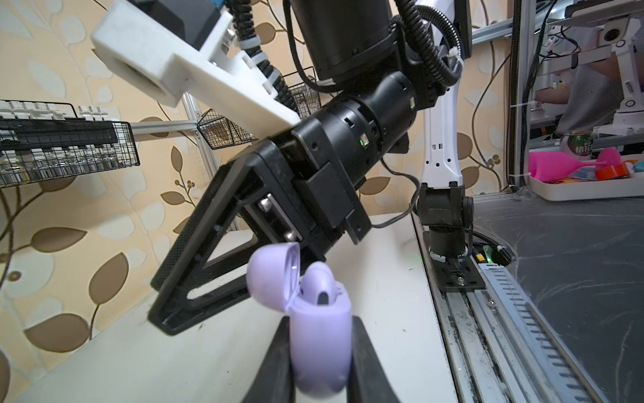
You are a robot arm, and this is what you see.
Distance from the fingertips to the lilac charging case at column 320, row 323: 0.034 m.
To touch the lid at column 273, row 263, the robot must shift its gripper 0.016 m left, 0.033 m up and 0.001 m forward.
